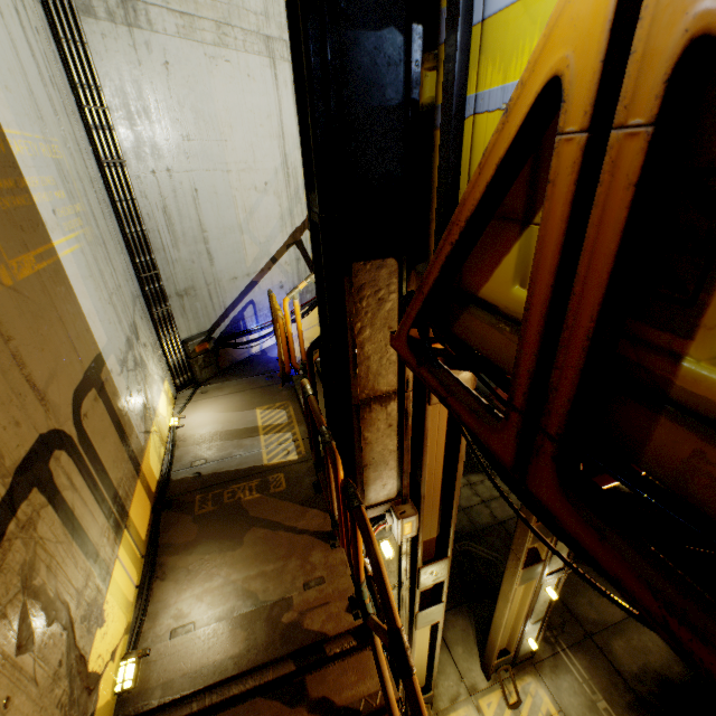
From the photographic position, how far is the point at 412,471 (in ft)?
12.4

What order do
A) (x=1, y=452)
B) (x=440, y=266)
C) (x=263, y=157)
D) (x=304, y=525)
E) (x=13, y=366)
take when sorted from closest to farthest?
(x=440, y=266), (x=1, y=452), (x=13, y=366), (x=304, y=525), (x=263, y=157)

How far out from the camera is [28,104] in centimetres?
307

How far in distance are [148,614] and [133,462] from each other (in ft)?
4.65

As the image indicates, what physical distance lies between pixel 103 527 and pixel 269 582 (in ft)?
4.79

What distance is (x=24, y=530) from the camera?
205 centimetres

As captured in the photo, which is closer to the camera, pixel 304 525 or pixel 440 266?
pixel 440 266

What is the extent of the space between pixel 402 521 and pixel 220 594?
1798 millimetres

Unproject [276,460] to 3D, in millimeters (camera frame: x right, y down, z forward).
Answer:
(-1039, 1311, 4586)

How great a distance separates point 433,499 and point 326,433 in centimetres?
203

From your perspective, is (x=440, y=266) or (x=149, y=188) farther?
(x=149, y=188)

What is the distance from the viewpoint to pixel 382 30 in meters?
2.00

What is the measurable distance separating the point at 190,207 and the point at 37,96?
2.31 m

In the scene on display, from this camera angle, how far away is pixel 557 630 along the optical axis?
7.94 metres

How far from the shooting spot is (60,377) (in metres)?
2.73

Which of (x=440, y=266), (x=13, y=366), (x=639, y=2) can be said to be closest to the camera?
(x=639, y=2)

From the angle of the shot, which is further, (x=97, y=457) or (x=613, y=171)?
(x=97, y=457)

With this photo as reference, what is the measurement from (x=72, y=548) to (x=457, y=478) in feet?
11.1

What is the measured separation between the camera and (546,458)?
3.90 ft

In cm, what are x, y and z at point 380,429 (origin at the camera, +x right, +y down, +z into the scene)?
(21, 66, 334)

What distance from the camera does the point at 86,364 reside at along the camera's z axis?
10.4 ft

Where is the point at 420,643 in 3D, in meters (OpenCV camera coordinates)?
(1.01, 4.67, 5.85)

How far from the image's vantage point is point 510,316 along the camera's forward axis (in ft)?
4.77
